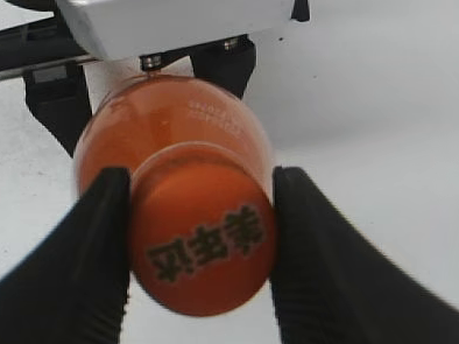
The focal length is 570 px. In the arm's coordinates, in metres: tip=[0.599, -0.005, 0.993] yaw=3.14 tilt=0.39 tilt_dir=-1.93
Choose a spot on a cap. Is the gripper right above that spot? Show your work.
Cap: at (202, 240)
Where the gripper would land: (203, 210)
Error right in the image ≈ -0.004 m
Error up in the image ≈ 0.000 m
Image right, in the arm's axes = (cos(yaw), sin(yaw)) = (cos(3.14), sin(3.14)) = (-1.000, 0.002)
Image up, in the arm's axes = (-sin(yaw), cos(yaw)) = (-0.002, -1.000)
Move = error right · image right + error up · image up = -0.004 · (-1.000, 0.002) + 0.000 · (-0.002, -1.000) = (0.004, 0.000) m
Goal = tip + move = (0.599, -0.005) + (0.004, 0.000) = (0.603, -0.005) m
Distance to move = √(0.004² + 0.000²) = 0.004 m
Lined up (within 0.02 m)? 0.004 < 0.02, so yes
